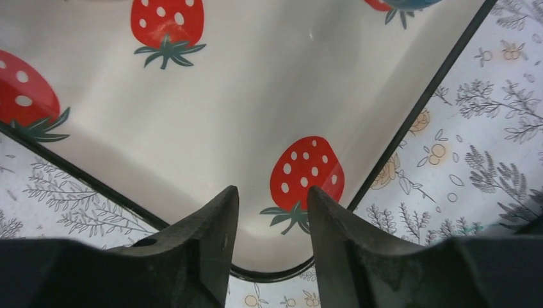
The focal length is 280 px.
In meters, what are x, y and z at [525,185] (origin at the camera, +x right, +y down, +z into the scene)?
(0.162, 0.018, 0.176)

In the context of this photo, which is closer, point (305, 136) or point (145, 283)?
point (145, 283)

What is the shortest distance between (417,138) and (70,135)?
22.3 centimetres

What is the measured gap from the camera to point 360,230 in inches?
3.34

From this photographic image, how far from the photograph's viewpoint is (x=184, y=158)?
17.8cm

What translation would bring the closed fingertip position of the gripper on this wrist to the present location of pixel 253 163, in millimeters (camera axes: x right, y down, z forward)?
(-12, -14, 27)

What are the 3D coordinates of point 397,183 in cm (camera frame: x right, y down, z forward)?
(7.9, 1.7, 17.8)

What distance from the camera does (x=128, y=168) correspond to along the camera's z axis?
179 millimetres

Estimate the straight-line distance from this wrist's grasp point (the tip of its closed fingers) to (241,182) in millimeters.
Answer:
35

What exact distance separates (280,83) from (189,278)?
0.135 meters

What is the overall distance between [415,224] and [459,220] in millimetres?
29

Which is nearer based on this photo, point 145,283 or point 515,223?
point 145,283

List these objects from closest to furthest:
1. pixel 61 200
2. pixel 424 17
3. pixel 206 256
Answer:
pixel 206 256, pixel 424 17, pixel 61 200

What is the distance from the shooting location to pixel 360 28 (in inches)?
6.55

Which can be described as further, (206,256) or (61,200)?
(61,200)

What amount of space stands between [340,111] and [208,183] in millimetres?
95

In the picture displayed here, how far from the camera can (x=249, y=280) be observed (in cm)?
17.3

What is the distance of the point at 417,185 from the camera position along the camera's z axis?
17.8 cm

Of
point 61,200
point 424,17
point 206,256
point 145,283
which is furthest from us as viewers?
point 61,200

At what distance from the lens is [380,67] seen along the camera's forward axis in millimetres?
168

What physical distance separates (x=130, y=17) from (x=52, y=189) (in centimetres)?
12.5

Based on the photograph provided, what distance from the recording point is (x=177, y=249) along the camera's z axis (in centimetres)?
6.4

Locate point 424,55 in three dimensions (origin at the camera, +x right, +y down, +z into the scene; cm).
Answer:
(9.1, -6.1, 16.6)

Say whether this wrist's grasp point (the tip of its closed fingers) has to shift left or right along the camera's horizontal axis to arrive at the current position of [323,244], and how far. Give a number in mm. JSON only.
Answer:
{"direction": "right", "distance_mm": 17}

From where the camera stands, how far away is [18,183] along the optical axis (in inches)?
7.28

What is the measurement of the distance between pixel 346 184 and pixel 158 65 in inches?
5.42

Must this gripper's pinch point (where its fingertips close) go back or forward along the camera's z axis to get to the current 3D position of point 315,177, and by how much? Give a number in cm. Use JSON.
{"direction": "forward", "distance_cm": 2.6}
